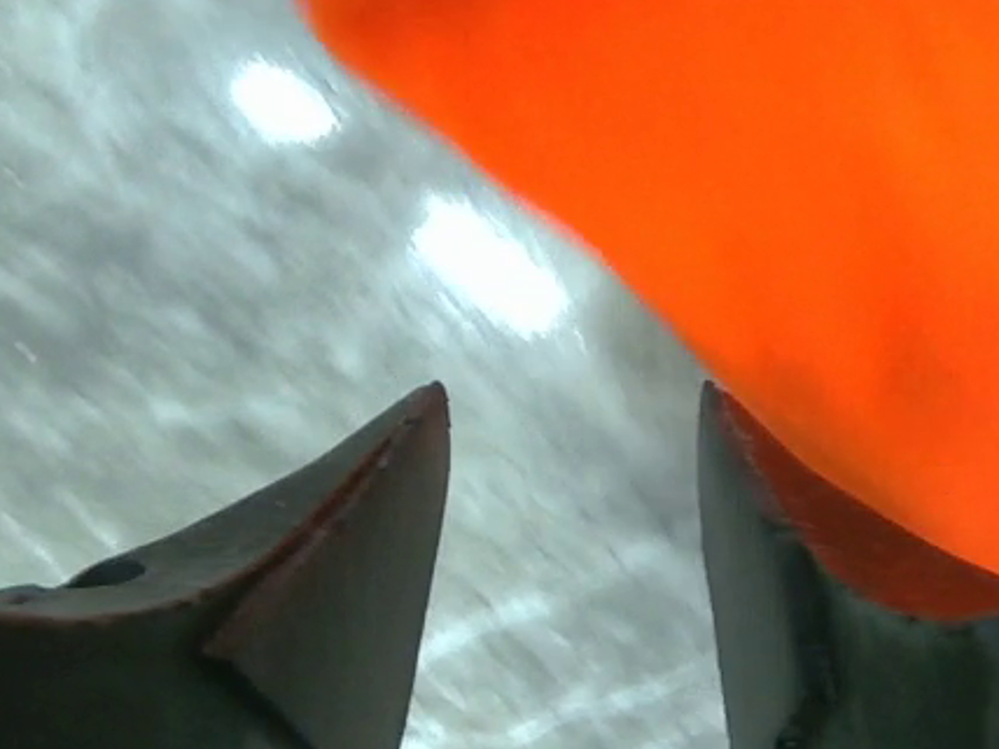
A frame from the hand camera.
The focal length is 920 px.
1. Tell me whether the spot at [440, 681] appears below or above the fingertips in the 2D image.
Below
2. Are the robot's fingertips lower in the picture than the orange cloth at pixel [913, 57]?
Yes
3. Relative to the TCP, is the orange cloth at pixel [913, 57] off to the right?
Yes
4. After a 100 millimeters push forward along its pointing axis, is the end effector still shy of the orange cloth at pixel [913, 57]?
No
